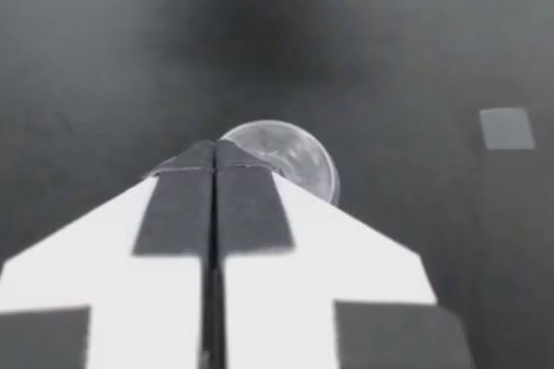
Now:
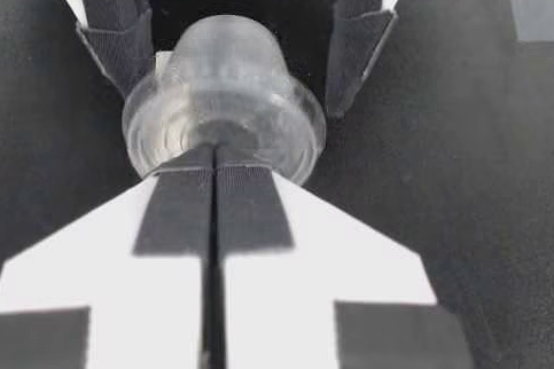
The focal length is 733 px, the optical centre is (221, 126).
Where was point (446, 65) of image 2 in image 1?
[433, 163]
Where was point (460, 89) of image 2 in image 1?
[443, 180]
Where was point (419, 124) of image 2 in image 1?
[413, 203]
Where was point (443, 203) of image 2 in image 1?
[430, 258]
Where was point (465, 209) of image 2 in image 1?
[445, 263]
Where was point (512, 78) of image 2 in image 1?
[480, 173]
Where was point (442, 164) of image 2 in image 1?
[429, 231]
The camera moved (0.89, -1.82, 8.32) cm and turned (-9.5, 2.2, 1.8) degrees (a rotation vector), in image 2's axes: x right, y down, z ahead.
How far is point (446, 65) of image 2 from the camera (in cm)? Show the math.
In image 1: (433, 163)
Lens distortion: small
Without the rotation = (433, 163) rotated by (9.5, -2.2, -1.8) degrees = (403, 35)
Disparity in x = 403 − 446 = -43 px
Pixels from centre = 403 − 221 = 182 px
Depth = (focal length × move right − pixels from centre × move ahead) / disparity = (733 × 0.89 − 182 × 8.32) / (-43) = (652.37 − 1514.24) / (-43) = -861.87 / (-43) = 20.0 cm
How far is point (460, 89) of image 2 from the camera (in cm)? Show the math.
In image 1: (443, 180)
Lens distortion: small
Without the rotation = (443, 180) rotated by (9.5, -2.2, -1.8) degrees = (413, 52)
Disparity in x = 413 − 460 = -47 px
Pixels from centre = 413 − 221 = 192 px
Depth = (focal length × move right − pixels from centre × move ahead) / disparity = (733 × 0.89 − 192 × 8.32) / (-47) = (652.37 − 1597.44) / (-47) = -945.07 / (-47) = 20.1 cm
